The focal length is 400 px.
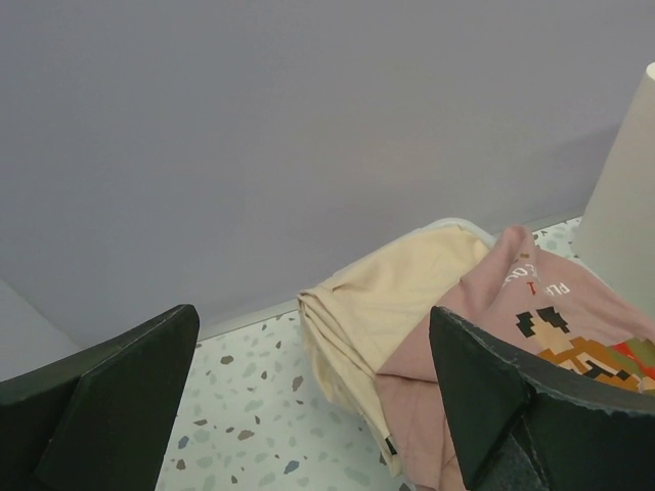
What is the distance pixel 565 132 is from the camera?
0.572 metres

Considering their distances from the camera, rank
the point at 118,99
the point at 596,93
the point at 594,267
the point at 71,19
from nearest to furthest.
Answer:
the point at 71,19, the point at 118,99, the point at 596,93, the point at 594,267

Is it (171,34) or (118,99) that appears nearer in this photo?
(171,34)

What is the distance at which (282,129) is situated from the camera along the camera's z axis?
0.447 meters

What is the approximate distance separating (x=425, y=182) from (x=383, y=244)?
0.120 metres

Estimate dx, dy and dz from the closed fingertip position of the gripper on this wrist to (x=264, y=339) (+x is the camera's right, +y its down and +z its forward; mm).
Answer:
(-94, 108, 437)

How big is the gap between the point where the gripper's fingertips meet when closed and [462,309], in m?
0.282

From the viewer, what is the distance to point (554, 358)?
307 millimetres

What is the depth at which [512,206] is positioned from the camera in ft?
2.136

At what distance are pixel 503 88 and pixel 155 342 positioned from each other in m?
0.511

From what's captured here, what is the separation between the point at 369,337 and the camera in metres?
0.405

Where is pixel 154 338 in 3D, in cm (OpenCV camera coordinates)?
(-5.0, 2.5, 11.1)

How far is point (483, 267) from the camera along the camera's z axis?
427 millimetres

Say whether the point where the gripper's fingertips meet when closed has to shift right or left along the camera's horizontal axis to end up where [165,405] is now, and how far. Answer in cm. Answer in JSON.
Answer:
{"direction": "left", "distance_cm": 4.2}

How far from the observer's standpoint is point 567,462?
63 millimetres

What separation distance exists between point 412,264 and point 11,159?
0.438m

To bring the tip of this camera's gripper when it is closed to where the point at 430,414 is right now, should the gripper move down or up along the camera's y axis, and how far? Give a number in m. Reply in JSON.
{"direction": "down", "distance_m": 0.116}

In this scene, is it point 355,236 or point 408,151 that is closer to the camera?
point 408,151

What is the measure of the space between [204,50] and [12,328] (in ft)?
1.304

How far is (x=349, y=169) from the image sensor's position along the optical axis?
1.677ft

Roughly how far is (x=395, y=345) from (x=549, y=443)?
1.093 feet

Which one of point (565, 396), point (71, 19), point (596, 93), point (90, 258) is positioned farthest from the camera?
point (596, 93)

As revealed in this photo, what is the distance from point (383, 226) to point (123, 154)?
354mm

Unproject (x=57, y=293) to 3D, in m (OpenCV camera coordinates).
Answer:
(-0.357, 0.057, 0.510)

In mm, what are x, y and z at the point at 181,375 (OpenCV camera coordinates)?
(-51, 42, 131)

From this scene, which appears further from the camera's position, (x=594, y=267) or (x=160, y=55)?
(x=594, y=267)

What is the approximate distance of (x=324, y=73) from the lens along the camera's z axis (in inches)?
16.35
